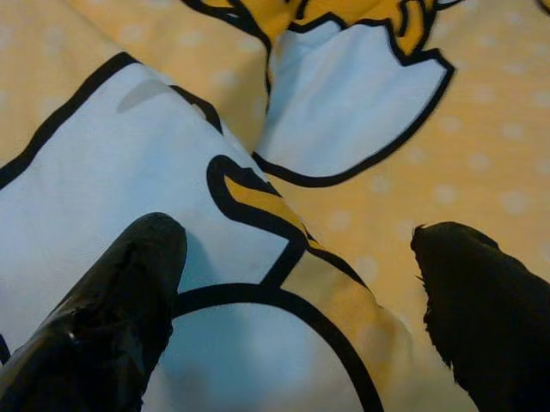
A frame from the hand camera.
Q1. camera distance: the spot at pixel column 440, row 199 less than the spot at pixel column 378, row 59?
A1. Yep.

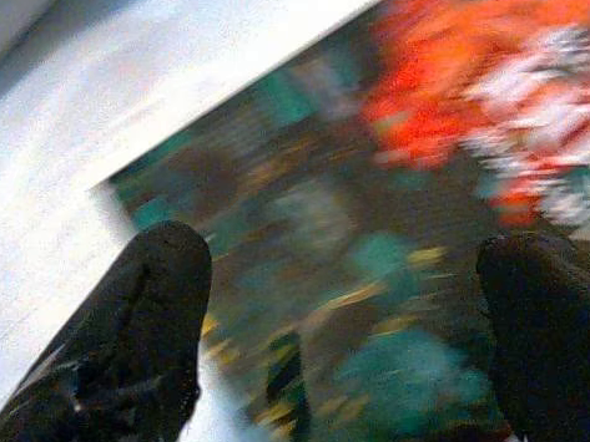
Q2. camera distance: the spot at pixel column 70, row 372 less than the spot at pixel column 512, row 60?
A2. Yep.

